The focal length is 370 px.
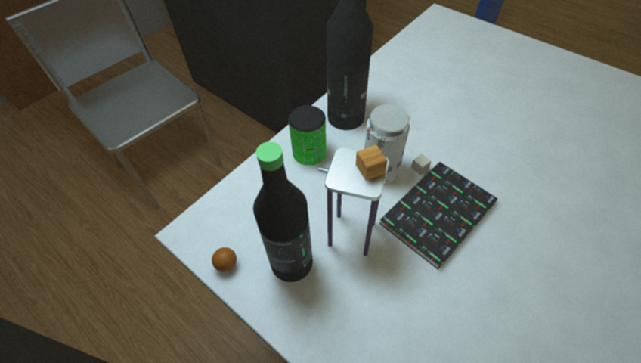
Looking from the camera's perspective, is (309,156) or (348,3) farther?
(309,156)

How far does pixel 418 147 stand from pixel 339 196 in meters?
0.263

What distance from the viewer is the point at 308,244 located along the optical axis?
1.898ft

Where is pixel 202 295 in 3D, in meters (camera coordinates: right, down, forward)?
(-0.501, 0.482, 1.576)

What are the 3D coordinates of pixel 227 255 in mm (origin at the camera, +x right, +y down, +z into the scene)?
(-158, 126, 634)

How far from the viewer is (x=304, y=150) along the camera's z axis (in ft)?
2.475

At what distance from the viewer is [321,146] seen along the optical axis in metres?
0.763

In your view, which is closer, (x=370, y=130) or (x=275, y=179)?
(x=275, y=179)

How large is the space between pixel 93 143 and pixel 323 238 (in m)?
1.947

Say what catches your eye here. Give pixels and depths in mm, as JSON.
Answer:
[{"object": "ball", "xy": [224, 259], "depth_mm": 629}, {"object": "book", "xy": [438, 214], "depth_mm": 701}, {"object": "can", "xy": [308, 134], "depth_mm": 718}, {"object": "bottle", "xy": [282, 217], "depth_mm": 486}]

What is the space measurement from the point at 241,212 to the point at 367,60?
386 millimetres

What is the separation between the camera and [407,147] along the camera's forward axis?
0.822 meters

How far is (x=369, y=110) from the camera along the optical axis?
893 mm

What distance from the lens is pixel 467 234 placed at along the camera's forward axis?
0.681 metres

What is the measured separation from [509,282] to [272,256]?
405mm

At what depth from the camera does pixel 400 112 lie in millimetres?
668

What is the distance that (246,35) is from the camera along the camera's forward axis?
1.688 m

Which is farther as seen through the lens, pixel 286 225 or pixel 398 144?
pixel 398 144
